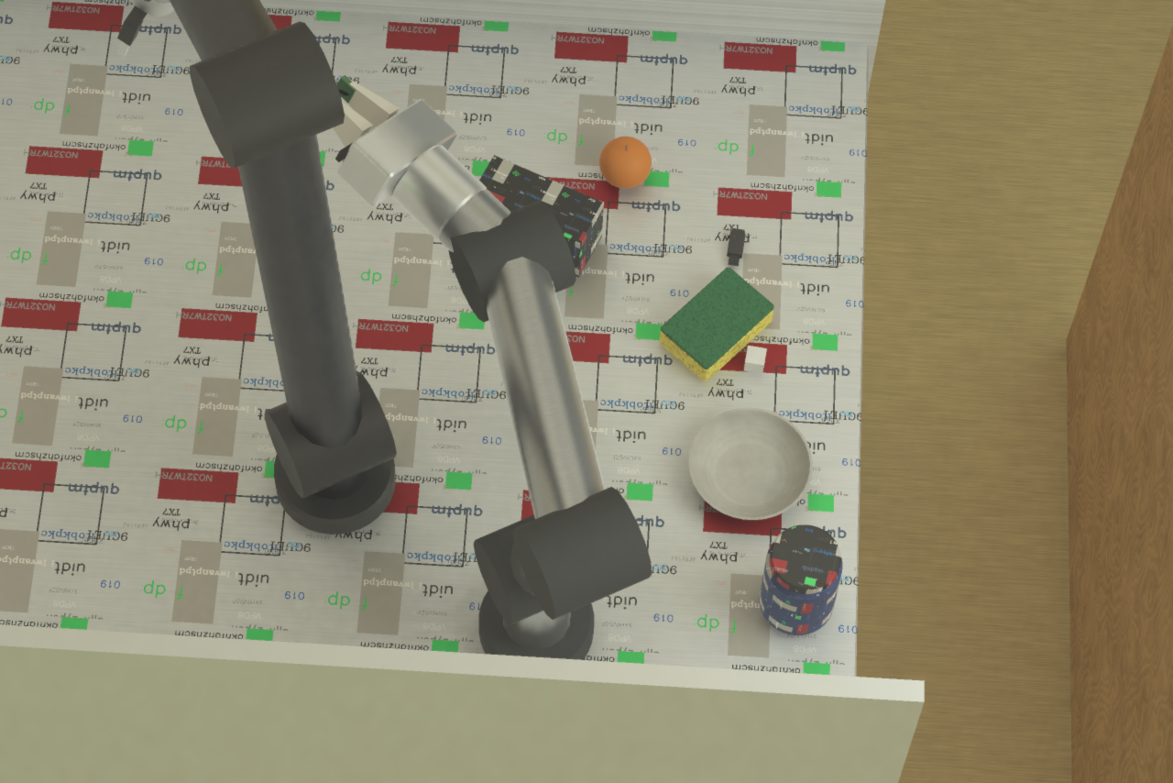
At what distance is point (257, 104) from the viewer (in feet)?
9.329

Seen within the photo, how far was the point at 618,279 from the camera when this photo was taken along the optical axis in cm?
361.8

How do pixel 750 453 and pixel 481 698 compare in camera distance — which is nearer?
pixel 481 698

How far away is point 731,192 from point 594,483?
72.3cm

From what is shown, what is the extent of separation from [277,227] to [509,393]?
300 millimetres

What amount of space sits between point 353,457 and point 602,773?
522 mm

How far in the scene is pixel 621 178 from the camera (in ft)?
11.920

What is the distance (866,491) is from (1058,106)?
691mm

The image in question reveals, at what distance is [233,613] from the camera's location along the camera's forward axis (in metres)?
3.424

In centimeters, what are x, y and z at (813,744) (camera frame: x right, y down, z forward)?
(20.8, 32.3, 291.0)

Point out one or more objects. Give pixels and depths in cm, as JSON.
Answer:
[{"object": "jar", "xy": [800, 579], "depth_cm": 332.0}, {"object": "plug", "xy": [736, 246], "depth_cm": 363.0}]

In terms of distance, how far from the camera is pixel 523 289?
319.5 centimetres

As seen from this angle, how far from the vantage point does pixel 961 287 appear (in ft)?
14.700

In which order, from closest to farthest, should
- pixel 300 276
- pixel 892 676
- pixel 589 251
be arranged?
pixel 300 276 < pixel 589 251 < pixel 892 676

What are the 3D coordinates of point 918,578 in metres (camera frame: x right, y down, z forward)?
(0.448, 0.251, 4.279)

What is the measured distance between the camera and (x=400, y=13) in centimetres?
376.7

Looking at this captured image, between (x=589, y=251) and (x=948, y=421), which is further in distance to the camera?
(x=948, y=421)

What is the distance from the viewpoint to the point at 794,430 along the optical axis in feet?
11.497
